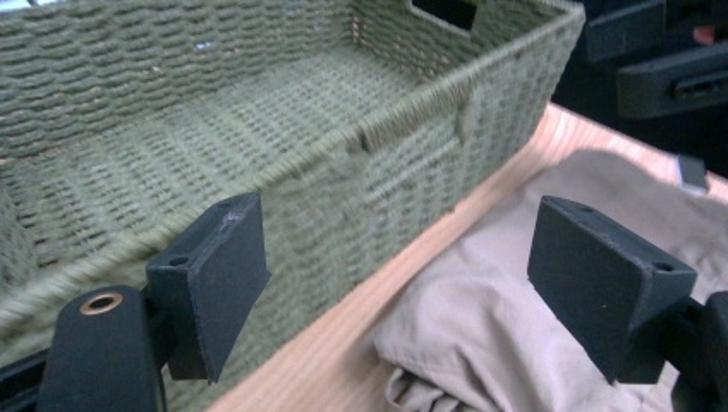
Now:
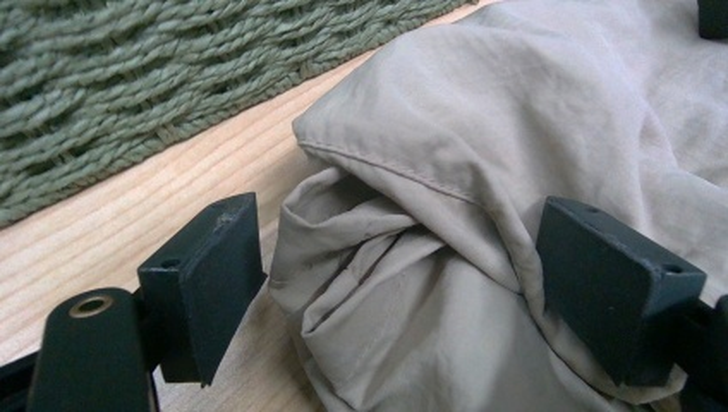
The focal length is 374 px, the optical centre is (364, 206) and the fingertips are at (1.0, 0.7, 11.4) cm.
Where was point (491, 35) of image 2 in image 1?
[469, 280]
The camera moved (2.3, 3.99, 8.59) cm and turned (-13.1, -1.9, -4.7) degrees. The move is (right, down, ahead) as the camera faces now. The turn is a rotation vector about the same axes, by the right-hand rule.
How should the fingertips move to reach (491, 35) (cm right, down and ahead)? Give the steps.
Match in image 1: (469, 280)
Lens distortion: small
With the camera's turn undone = (469, 280) rotated by (13.1, 1.9, 4.7) degrees = (477, 203)
Shift in y = 203 − 35 = 168 px
Pixels from centre = 203 − 206 = -3 px
Depth = (focal length × move down − pixels from centre × move ahead) / shift = (374 × 3.99 − (-3) × 8.59) / 168 = (1492.26 − (-25.77)) / 168 = 1518.03 / 168 = 9.0 cm
Right of the camera = (x − centre x) × depth / focal length = (491 − 364) × 9.0 / 374 = 3.1 cm
Down from the camera = (y − centre y) × depth / focal length = (35 − 206) × 9.0 / 374 = -4.1 cm
From the fingertips = (right, down, depth) − fingertips = (3.1, -4.1, 9.0) − (1.0, 0.7, 11.4) = (2.1, -4.8, -2.4) cm
Between the fingers? no
